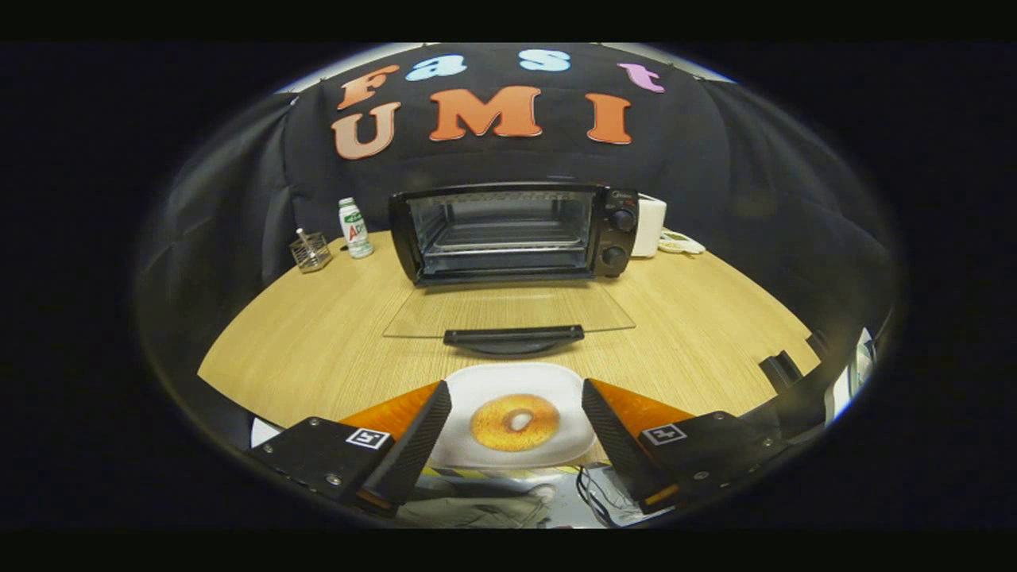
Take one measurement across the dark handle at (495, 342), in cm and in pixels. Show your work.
Physical span ≈ 14.3 cm
Opposite edges: (445, 344), (583, 339)
Span in the image = √((583 − 445)² + (344 − 339)²) = 138 px
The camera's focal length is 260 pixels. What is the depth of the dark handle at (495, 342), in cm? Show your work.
Distance from the camera = focal length × physical span ÷ span in the image = 260 × 14.3 ÷ 138 = 26.9 cm
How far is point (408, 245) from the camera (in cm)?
36.0
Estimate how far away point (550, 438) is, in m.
0.194
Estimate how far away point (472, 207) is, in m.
0.547
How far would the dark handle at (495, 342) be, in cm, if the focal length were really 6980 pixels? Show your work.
Distance from the camera = focal length × physical span ÷ span in the image = 6980 × 14.3 ÷ 138 = 723.3 cm
